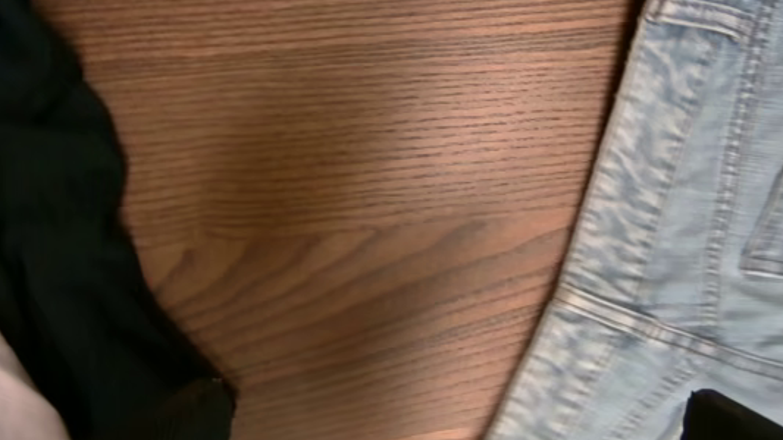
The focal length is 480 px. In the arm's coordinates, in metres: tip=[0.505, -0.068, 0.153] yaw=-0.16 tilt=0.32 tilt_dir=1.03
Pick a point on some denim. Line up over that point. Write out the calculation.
Denim: pixel (744, 286)
Going straight down, the gripper lands at: (421, 253)
Gap right in the picture: about 0.187 m
Gap up in the picture: about -0.022 m
Picture right, in the arm's axes = (cos(yaw), sin(yaw)) = (cos(-0.16), sin(-0.16)) = (0.987, -0.159)
Picture up, in the arm's axes = (-sin(yaw), cos(yaw)) = (0.159, 0.987)
Move = gap right * picture right + gap up * picture up = 0.187 * (0.987, -0.159) + (-0.022) * (0.159, 0.987) = (0.181, -0.051) m
New position = tip + move = (0.505, -0.068) + (0.181, -0.051) = (0.686, -0.119) m
Length of the move = sqrt(0.181^2 + (-0.051)^2) = 0.188 m
Already lined up (within 0.02 m)? 0.188 >= 0.02, so no
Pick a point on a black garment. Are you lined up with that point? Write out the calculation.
Black garment: pixel (116, 368)
Going straight down, the gripper lands at: (421, 253)
Gap right in the picture: about -0.147 m
Gap up in the picture: about -0.052 m
Picture right, in the arm's axes = (cos(yaw), sin(yaw)) = (cos(-0.16), sin(-0.16)) = (0.987, -0.159)
Picture up, in the arm's axes = (-sin(yaw), cos(yaw)) = (0.159, 0.987)
Move = gap right * picture right + gap up * picture up = -0.147 * (0.987, -0.159) + (-0.052) * (0.159, 0.987) = (-0.153, -0.028) m
New position = tip + move = (0.505, -0.068) + (-0.153, -0.028) = (0.352, -0.096) m
Length of the move = sqrt((-0.153)^2 + (-0.028)^2) = 0.156 m
Lined up (within 0.02 m)? 0.156 >= 0.02, so no
